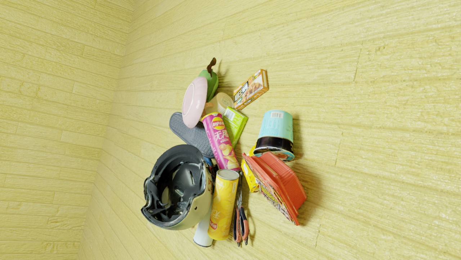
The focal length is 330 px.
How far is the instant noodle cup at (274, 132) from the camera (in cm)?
89.5
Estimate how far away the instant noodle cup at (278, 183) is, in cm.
82.2
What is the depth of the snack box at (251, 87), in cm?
109.9
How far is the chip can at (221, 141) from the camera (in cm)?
108.9
